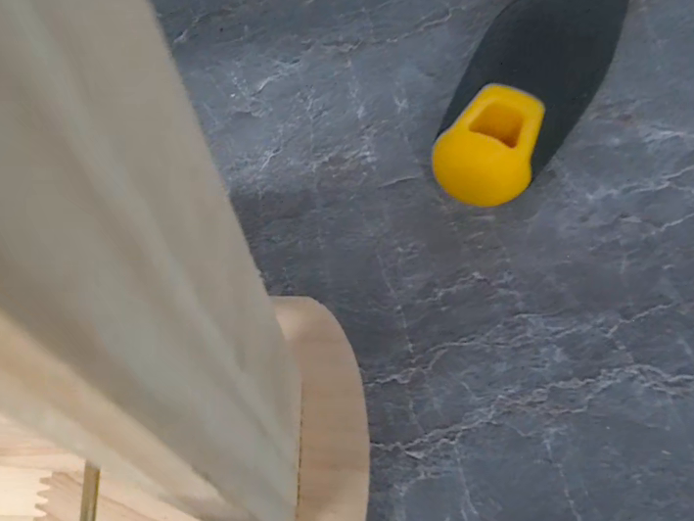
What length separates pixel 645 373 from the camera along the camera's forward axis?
0.200 meters

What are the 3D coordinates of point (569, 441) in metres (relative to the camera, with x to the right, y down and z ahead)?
(0.054, 0.045, 0.193)

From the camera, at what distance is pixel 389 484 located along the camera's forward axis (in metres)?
0.188

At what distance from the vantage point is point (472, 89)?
204 mm

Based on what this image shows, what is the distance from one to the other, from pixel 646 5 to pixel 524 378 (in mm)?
117

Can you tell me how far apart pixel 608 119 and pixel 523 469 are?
3.96 inches

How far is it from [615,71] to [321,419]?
5.24 inches

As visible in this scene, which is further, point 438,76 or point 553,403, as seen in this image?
point 438,76

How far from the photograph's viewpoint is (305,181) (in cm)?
22.6

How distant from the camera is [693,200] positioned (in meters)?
0.218

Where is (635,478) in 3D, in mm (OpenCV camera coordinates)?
(67, 52, 189)

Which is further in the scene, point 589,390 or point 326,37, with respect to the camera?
point 326,37

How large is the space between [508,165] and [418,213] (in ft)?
0.106

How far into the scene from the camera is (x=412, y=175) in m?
0.224

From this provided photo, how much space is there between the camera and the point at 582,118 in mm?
230

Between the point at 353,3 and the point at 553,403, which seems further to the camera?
the point at 353,3

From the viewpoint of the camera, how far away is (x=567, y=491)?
188mm
